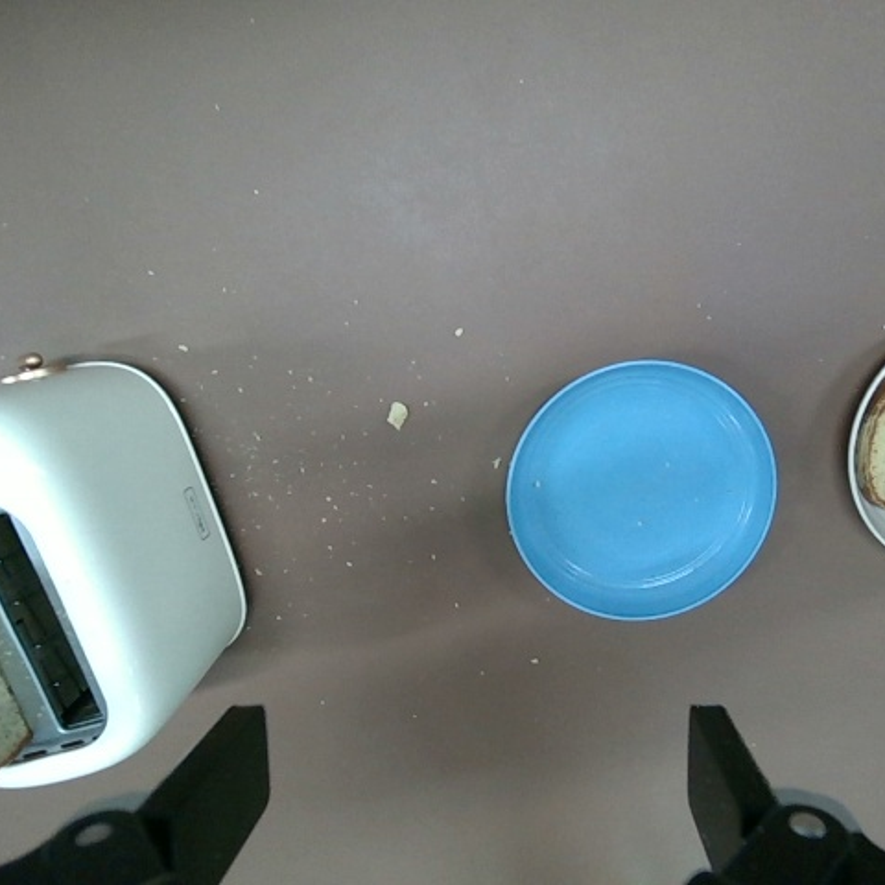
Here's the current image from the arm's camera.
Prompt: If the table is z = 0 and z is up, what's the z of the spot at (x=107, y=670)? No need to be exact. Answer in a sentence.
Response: Relative to the table, the height of the spot at (x=107, y=670) is 16 cm.

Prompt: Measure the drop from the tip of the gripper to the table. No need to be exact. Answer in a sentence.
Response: The tool tip's height over the table is 37 cm.

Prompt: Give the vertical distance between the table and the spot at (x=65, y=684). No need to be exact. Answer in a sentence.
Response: Measured up from the table, the spot at (x=65, y=684) is at 15 cm.

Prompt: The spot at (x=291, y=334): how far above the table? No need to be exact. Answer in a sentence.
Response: Relative to the table, the height of the spot at (x=291, y=334) is 0 cm.

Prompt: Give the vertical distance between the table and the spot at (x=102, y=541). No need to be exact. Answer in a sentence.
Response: The spot at (x=102, y=541) is 14 cm above the table.

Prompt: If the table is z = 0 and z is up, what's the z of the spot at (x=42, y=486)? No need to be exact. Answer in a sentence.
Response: The spot at (x=42, y=486) is 16 cm above the table.

